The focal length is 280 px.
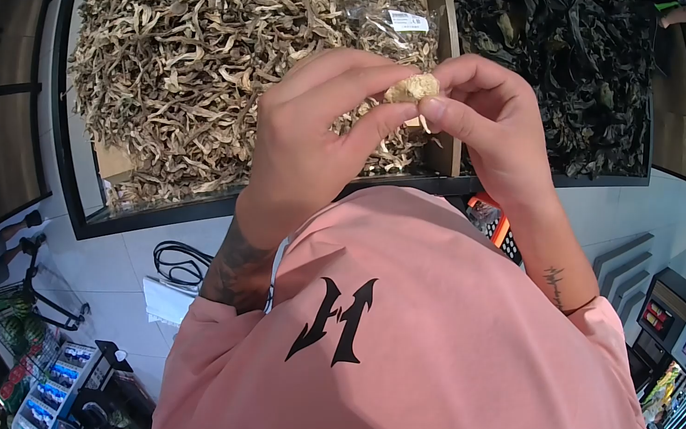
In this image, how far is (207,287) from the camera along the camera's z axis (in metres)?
0.277

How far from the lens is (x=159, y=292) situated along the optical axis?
1.445 m

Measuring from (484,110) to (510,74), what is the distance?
0.035 metres

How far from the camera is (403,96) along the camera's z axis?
0.150 meters

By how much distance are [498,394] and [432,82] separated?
197 mm

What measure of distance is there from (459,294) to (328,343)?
0.365 feet

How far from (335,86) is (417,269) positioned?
17.5 centimetres

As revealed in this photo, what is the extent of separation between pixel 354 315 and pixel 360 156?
115mm

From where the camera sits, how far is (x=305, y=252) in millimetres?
336

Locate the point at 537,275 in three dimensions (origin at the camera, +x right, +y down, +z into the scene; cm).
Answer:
(20.6, 6.1, 24.3)

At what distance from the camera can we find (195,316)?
0.948 feet

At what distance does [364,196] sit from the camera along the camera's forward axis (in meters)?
0.376

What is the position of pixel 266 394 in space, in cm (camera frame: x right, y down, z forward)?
(-5.1, 11.7, 15.4)

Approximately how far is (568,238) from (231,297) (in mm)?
331

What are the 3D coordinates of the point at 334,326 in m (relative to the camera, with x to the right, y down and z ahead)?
(-0.006, 0.081, 0.194)

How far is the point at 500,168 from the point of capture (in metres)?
0.156

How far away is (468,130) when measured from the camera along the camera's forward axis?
150mm

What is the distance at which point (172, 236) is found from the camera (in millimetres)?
1355
